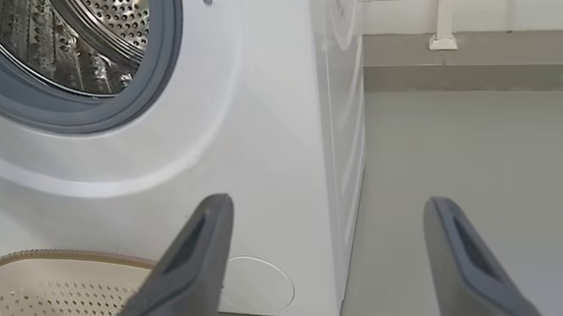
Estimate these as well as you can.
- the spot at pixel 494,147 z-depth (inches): 37.5
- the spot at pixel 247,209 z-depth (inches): 21.4
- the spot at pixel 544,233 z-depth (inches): 28.9
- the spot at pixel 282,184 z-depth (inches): 20.3
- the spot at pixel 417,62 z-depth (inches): 44.4
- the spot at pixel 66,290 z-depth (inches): 26.2
